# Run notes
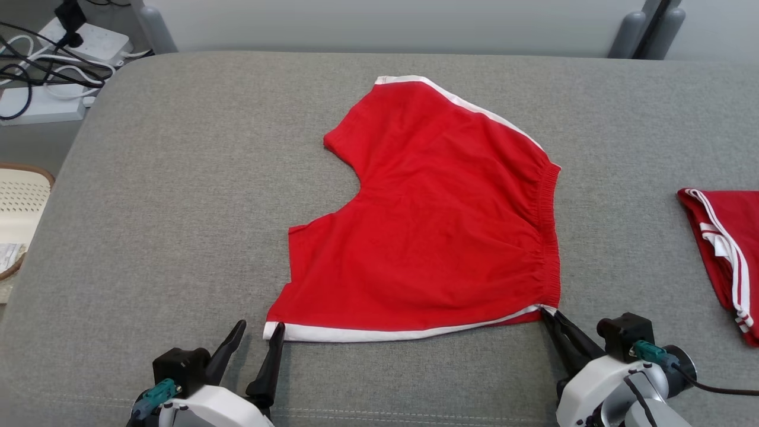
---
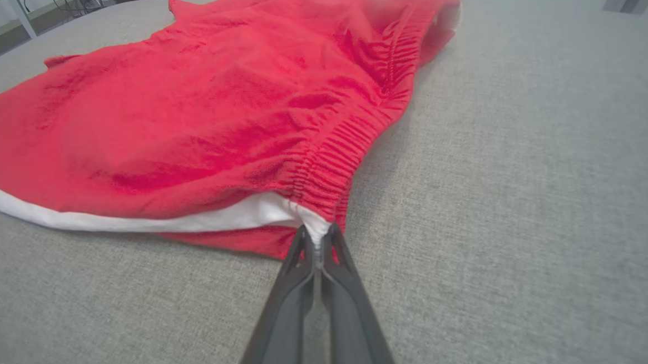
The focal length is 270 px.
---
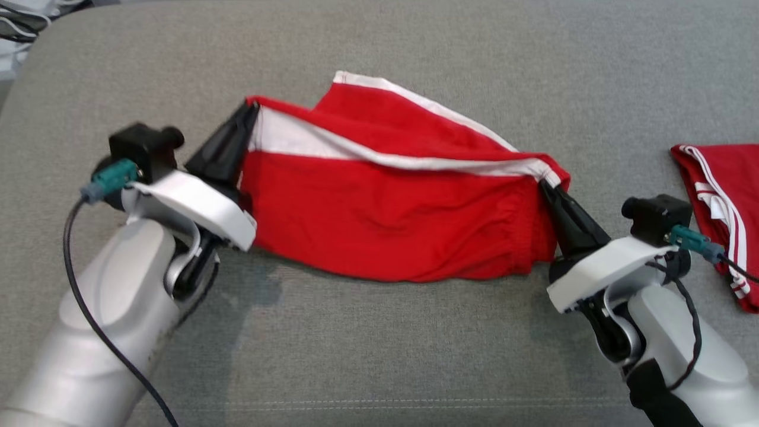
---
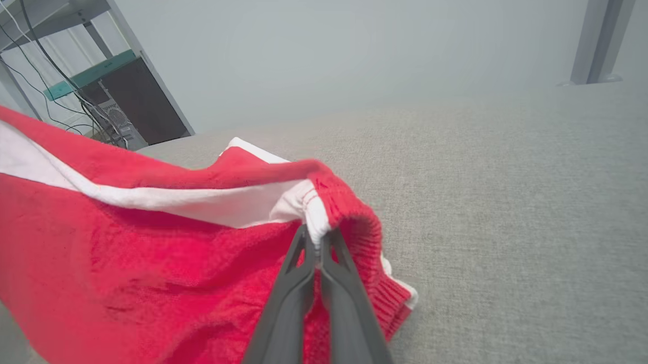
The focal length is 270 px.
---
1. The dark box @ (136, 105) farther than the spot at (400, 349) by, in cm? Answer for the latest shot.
96.3 cm
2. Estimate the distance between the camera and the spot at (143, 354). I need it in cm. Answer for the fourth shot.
14.4 cm
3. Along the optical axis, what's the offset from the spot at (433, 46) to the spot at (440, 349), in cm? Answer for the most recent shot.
-38.6 cm
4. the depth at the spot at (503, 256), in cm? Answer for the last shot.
15.3 cm
